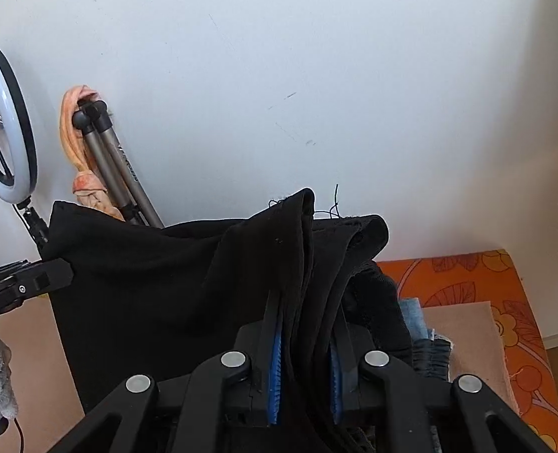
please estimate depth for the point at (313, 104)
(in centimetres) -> 28.7 centimetres.
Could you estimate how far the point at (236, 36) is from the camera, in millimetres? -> 258 millimetres.
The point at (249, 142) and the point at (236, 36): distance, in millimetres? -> 118 millimetres.
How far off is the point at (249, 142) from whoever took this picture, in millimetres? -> 329 millimetres.
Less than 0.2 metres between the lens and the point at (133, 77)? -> No.
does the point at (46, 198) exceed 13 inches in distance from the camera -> Yes.
